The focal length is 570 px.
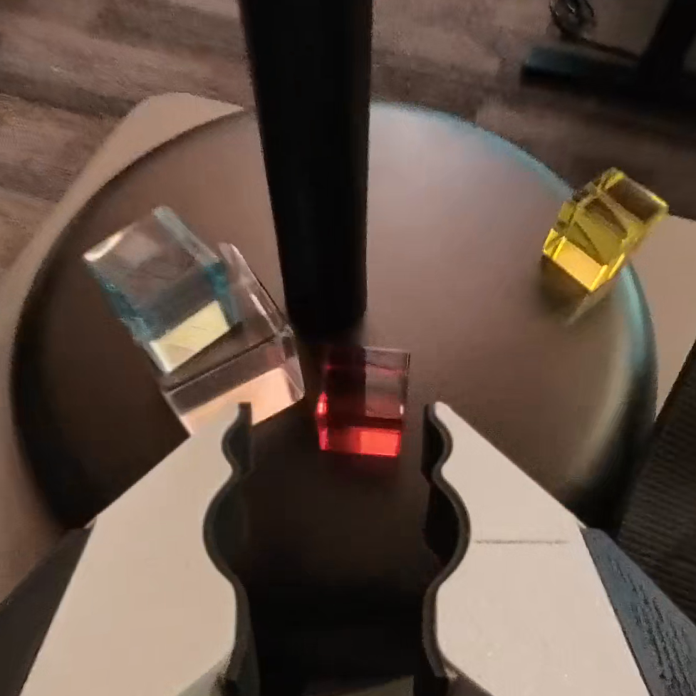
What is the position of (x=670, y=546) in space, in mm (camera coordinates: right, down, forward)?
(102, 64, 173)

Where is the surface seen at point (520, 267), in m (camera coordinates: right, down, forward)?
(0.063, -0.026, 0.220)

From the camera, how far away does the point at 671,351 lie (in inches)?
9.36

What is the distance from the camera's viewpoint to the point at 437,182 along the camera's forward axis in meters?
0.24

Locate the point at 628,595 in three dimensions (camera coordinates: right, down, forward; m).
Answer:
(0.040, 0.035, 0.076)

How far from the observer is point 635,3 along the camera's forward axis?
1.62 metres

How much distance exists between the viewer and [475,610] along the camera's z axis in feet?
0.24

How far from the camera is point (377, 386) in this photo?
0.17 m

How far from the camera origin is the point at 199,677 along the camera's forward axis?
0.06m

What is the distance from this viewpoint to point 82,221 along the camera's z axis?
0.24m

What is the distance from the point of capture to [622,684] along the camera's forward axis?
0.205ft

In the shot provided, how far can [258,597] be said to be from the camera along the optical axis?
6.22 inches
